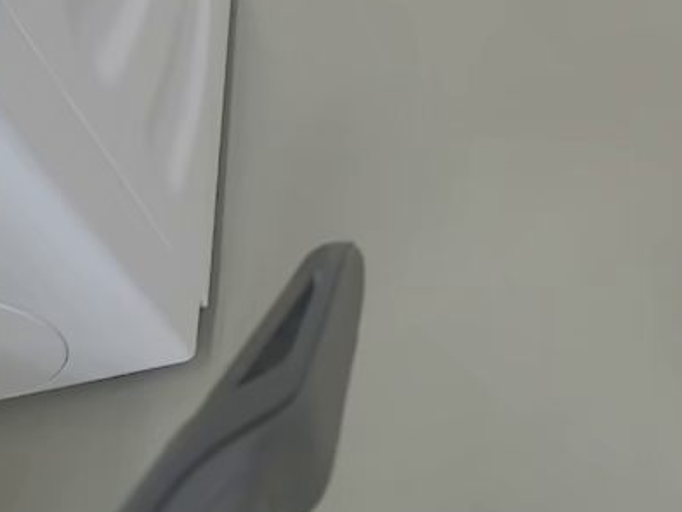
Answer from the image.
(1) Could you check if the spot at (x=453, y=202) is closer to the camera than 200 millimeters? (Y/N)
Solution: N.
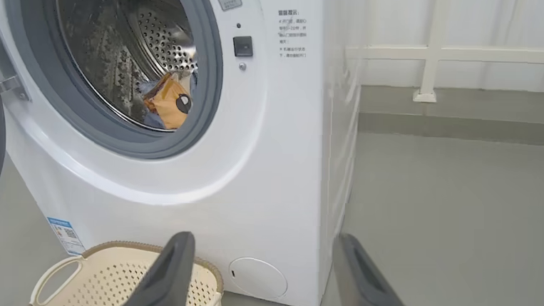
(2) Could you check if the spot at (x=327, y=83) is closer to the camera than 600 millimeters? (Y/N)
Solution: Y.
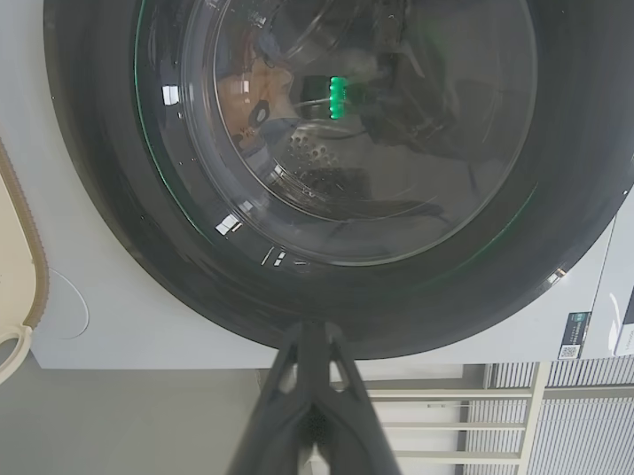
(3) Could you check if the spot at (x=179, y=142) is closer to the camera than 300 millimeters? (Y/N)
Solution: N.
